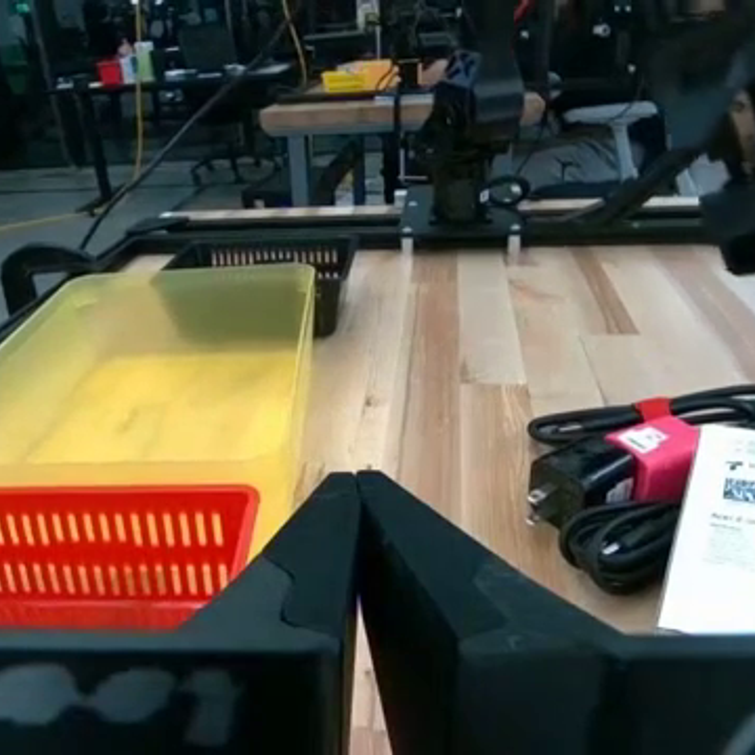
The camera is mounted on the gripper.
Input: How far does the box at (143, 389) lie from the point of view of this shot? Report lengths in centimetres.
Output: It's 48.7 centimetres away.
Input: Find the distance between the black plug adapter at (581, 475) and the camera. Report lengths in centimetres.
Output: Roughly 30.8 centimetres.
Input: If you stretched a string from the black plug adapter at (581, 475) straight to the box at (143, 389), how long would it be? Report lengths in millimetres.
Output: Roughly 302 millimetres.
